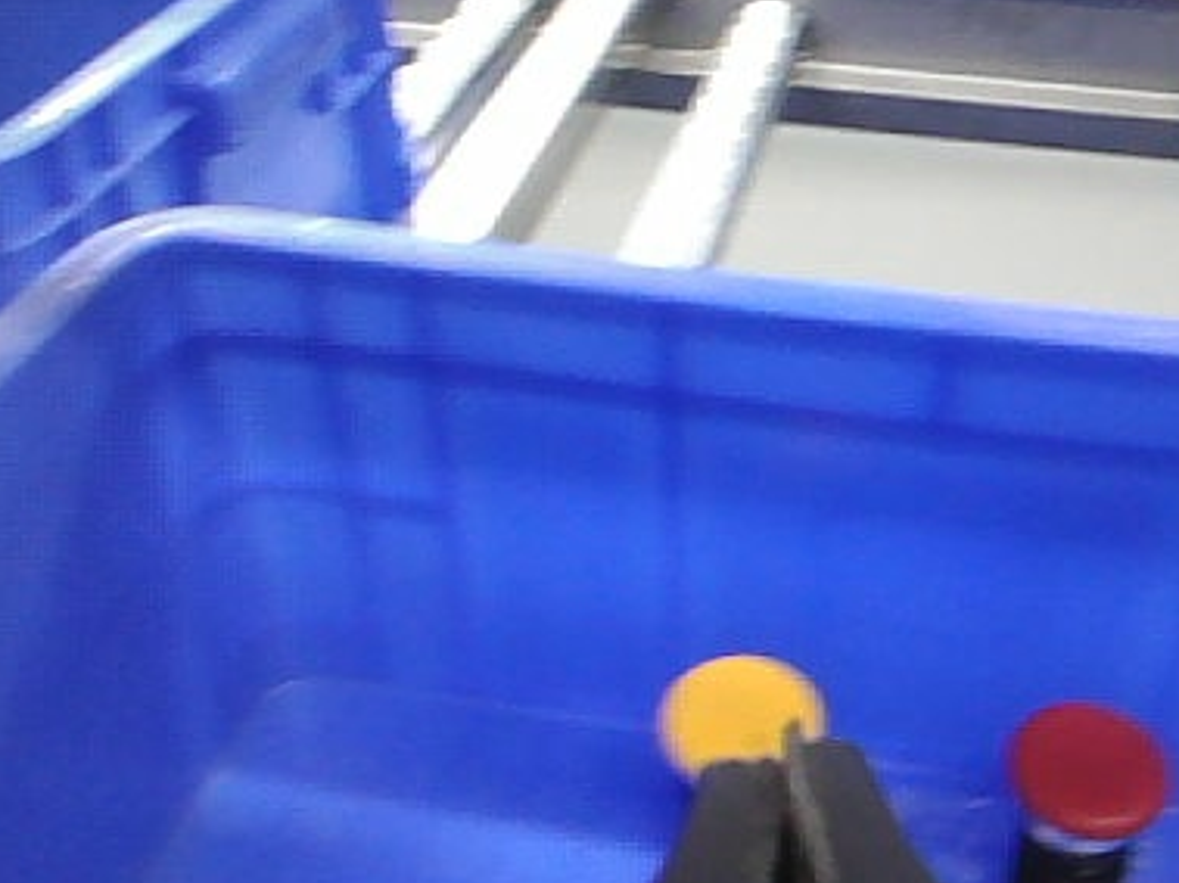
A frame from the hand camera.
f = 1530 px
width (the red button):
0.036 metres.
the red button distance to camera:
0.364 metres.
